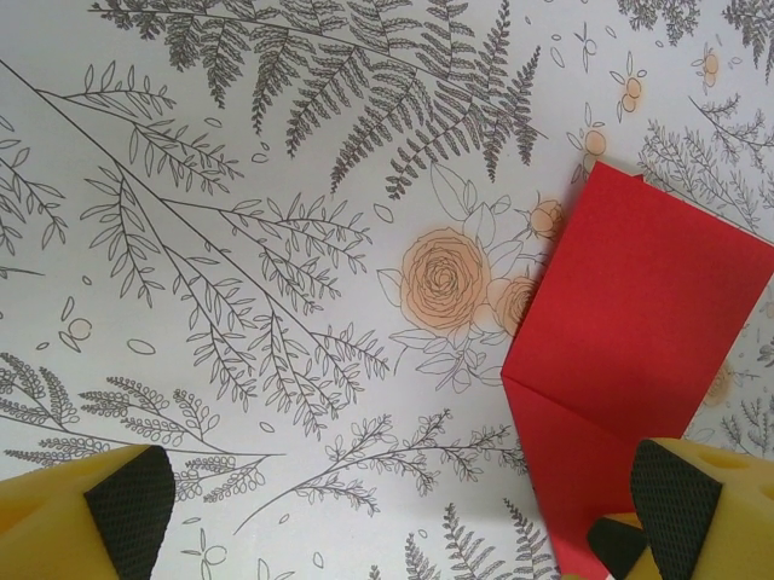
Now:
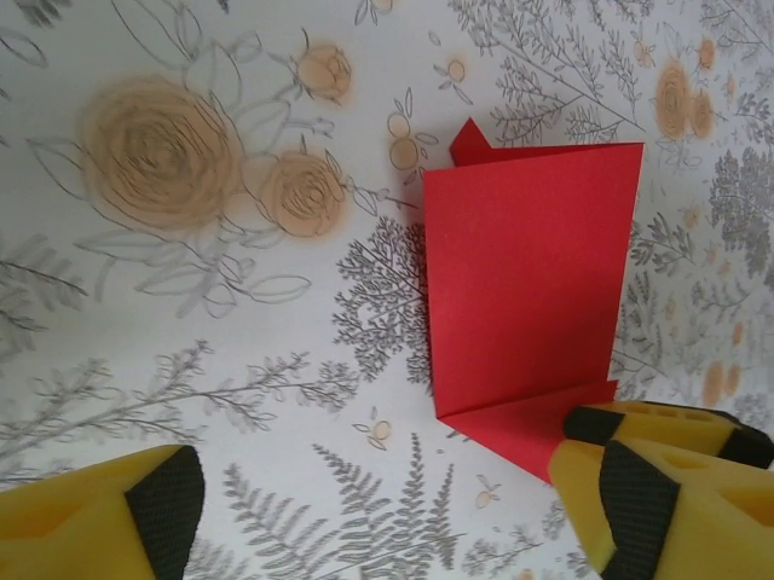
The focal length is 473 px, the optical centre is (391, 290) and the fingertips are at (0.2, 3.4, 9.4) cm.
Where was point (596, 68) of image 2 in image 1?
[754, 204]
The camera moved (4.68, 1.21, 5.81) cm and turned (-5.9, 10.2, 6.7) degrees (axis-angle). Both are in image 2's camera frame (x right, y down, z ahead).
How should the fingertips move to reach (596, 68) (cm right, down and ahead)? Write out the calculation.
In image 1: (754, 204)
Lens distortion: small
Corrected for the turn = (754, 204) rotated by (5.9, -10.2, -6.7) degrees = (629, 131)
Shift in y = 131 − 68 = 63 px
Pixels from centre = 131 − 290 = -159 px
Depth = (focal length × move down − pixels from centre × move ahead) / shift = (473 × 1.21 − (-159) × 5.81) / 63 = (572.33 − (-923.79)) / 63 = 1496.12 / 63 = 23.7 cm
Right of the camera ≈ 10.5 cm
Down from the camera ≈ -11.4 cm
From the fingertips = (right, down, depth) − fingertips = (10.5, -11.4, 23.7) − (0.2, 3.4, 9.4) = (10.3, -14.8, 14.3) cm
Between the fingers? no
